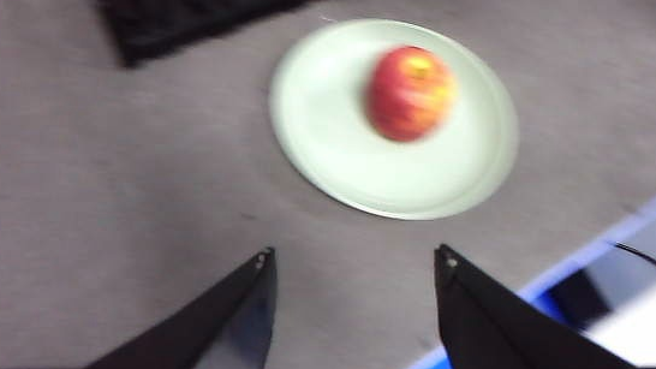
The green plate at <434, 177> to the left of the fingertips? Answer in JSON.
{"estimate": false}
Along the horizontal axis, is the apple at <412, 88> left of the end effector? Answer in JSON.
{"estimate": false}
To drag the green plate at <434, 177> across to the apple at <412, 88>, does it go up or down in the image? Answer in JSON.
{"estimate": "up"}
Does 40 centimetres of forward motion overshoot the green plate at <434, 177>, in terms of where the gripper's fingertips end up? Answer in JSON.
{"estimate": true}
